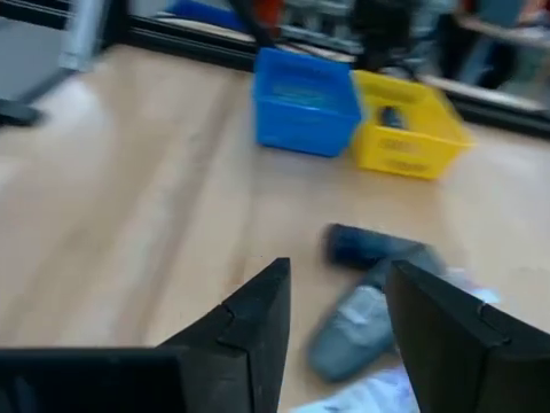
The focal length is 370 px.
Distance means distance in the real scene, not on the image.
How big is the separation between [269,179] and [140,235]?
0.423 ft

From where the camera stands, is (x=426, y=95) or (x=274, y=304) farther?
(x=426, y=95)

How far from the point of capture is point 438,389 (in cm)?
7.3

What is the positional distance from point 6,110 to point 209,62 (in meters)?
0.263

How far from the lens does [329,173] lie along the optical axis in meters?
0.378

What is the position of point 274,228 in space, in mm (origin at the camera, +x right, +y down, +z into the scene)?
(0, 18, 304)

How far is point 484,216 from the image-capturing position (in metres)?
0.372

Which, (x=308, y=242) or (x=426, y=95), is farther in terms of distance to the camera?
(x=426, y=95)

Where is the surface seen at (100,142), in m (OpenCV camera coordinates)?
(-0.157, -0.058, 0.350)

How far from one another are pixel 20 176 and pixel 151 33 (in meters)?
0.307

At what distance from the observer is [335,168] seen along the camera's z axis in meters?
0.390

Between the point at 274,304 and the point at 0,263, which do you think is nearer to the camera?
the point at 274,304

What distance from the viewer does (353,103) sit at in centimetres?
39.4

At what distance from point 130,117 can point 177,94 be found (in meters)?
0.076

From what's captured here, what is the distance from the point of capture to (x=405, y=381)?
20.4cm

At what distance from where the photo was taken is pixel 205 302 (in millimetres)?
242

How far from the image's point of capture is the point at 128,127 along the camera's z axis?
0.377m

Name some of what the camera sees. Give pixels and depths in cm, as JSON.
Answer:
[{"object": "grey tube", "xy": [351, 327], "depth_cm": 21.3}]
